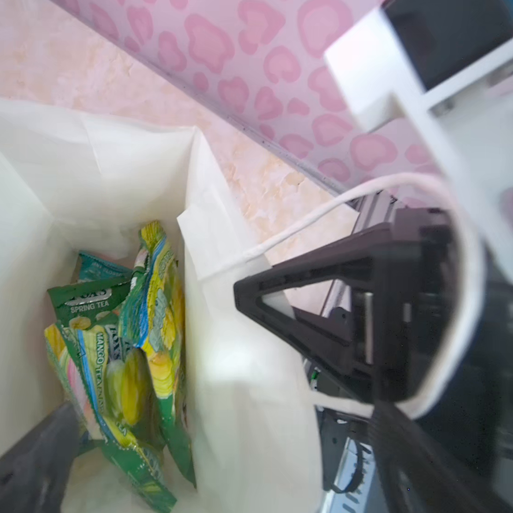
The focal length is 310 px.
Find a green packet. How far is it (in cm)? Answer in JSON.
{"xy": [116, 375], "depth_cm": 21.9}
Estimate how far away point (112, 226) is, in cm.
26.2
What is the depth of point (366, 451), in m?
0.39
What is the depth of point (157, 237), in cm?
23.2
